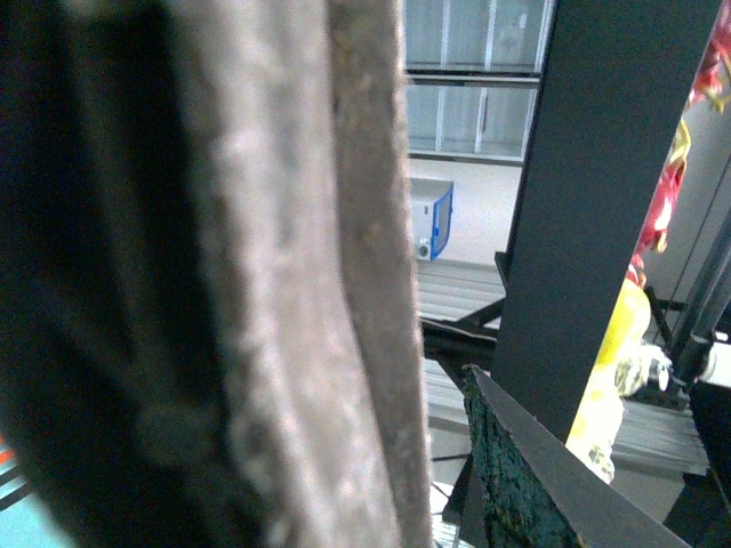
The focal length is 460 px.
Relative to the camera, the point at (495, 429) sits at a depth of 8.2 cm.
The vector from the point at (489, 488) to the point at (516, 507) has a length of 1.1 cm.
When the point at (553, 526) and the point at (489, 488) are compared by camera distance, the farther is the point at (489, 488).
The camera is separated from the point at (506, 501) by 7.8 cm.
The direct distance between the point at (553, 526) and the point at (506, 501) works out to 1.4 cm.
